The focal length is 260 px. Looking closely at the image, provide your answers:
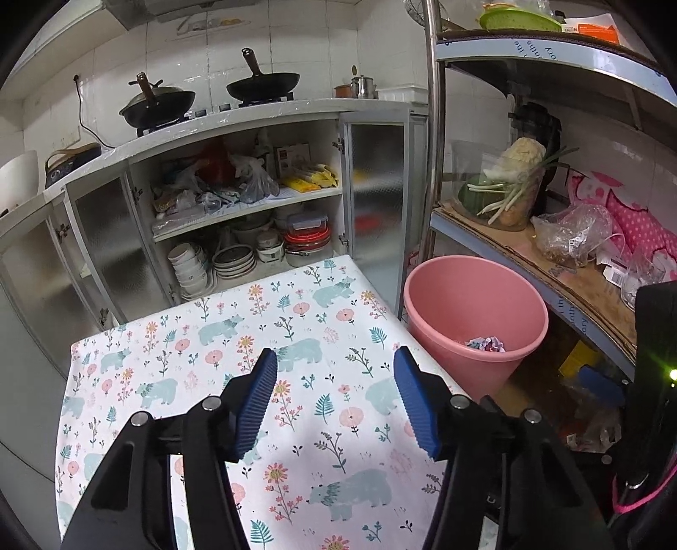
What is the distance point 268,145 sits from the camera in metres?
0.997

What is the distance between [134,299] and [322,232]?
0.837 metres

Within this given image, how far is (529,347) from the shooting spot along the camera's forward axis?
0.245 metres

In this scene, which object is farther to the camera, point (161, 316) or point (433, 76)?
point (433, 76)

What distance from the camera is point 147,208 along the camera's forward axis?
2.474 ft

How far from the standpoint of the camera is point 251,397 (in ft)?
0.280

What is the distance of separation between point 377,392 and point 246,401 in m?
0.190

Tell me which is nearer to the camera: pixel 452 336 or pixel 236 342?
pixel 236 342

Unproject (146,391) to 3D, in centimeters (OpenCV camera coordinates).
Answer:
(-23.3, 12.7, 23.7)

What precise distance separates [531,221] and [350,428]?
0.484 metres

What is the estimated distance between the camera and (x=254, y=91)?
781mm

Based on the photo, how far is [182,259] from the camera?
0.927 metres

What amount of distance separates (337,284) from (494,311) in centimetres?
29.0

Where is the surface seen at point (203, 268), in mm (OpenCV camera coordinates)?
(-574, -82, 1017)

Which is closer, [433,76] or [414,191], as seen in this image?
[433,76]

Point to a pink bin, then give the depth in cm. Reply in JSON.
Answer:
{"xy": [474, 313], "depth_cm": 43.7}

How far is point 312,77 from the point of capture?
3.550 ft

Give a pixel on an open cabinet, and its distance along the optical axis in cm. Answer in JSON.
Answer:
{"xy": [254, 220], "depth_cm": 129.1}

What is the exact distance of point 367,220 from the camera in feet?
2.974

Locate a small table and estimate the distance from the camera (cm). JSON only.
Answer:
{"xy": [220, 339], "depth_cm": 31.0}
